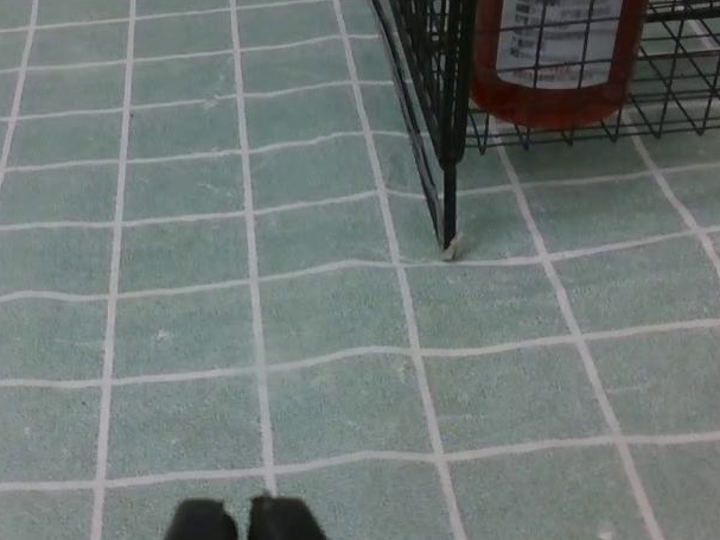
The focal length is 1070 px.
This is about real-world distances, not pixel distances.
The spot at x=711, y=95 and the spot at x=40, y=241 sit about 0.26 meters from each other.
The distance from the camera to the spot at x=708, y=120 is 0.42 meters.
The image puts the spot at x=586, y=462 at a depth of 0.30 meters.
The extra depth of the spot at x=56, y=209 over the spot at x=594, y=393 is 0.07 meters.
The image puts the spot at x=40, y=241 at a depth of 0.37 meters.
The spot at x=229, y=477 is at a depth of 0.29 meters.
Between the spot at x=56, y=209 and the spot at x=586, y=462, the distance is 0.21 meters.
